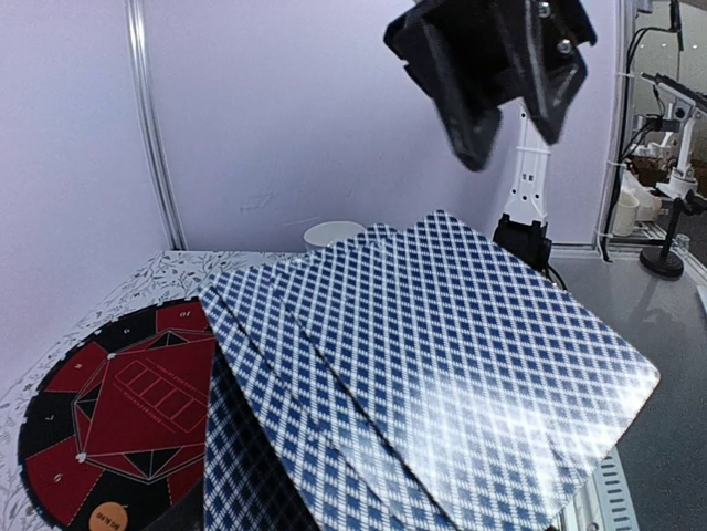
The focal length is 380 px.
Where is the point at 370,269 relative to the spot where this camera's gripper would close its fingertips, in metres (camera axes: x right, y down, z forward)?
(0.005, -0.049, 0.006)

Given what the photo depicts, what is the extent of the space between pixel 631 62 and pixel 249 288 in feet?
2.65

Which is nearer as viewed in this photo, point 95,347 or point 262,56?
point 95,347

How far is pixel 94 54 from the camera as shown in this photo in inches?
22.72

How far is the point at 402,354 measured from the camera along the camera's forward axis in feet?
0.25

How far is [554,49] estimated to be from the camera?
14.5 cm

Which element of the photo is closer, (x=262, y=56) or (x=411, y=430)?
(x=411, y=430)

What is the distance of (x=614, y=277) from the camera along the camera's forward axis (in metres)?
0.62

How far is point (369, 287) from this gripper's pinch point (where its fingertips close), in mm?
45

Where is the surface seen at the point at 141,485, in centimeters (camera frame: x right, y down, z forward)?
(-22.9, 24.7, 32.0)

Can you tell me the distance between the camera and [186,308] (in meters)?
0.63

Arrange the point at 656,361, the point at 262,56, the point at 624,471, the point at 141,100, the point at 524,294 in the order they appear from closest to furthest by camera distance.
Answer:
the point at 524,294 → the point at 624,471 → the point at 656,361 → the point at 262,56 → the point at 141,100

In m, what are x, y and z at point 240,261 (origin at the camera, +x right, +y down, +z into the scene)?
(-0.237, 0.003, 0.789)

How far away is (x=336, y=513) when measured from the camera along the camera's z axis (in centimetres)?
4.8

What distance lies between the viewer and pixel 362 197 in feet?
2.60

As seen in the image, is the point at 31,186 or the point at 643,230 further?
the point at 643,230

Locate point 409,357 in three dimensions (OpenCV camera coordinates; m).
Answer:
(0.012, 0.020, 0.075)

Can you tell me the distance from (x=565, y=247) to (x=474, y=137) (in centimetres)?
73.0

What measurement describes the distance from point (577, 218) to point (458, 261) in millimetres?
762

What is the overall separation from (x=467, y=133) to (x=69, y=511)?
1.653 feet

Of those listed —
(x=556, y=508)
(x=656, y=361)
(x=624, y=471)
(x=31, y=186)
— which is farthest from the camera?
(x=31, y=186)

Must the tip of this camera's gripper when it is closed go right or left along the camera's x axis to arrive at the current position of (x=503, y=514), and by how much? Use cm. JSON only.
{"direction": "right", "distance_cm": 2.7}

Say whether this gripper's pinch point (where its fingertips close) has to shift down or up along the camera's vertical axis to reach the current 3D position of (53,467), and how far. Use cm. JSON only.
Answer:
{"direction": "down", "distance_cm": 20.7}

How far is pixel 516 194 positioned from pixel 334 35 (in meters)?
0.46

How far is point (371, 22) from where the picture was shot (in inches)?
24.29

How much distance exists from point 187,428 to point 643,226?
1.11 meters

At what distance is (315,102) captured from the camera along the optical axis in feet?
2.33
